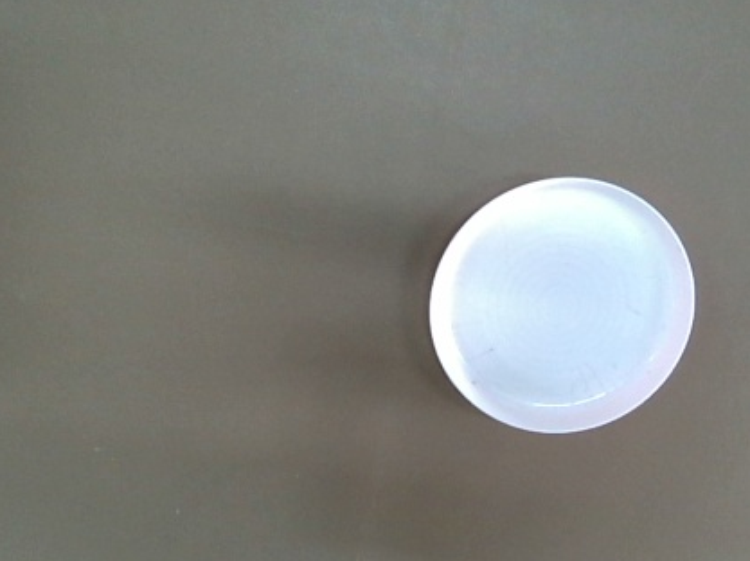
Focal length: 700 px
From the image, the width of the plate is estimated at 184 mm.
